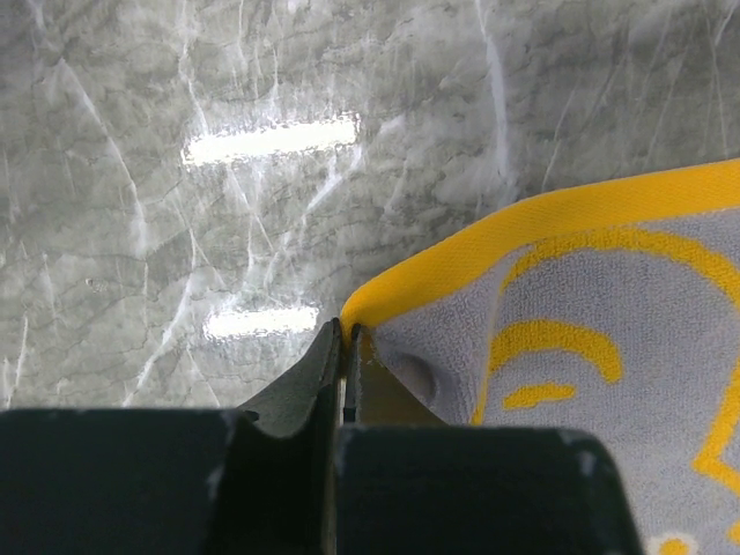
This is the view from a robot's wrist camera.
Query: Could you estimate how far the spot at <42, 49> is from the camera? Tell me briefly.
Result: Somewhere near 140 mm.
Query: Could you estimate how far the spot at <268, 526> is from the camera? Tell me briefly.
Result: Somewhere near 51 mm.
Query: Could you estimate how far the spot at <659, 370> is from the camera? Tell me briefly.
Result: Somewhere near 157 mm.
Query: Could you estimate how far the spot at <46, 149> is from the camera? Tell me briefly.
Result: Somewhere near 149 mm.
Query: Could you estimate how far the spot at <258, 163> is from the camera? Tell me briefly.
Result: Somewhere near 146 mm.
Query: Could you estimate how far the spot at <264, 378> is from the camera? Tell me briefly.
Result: Somewhere near 171 mm.
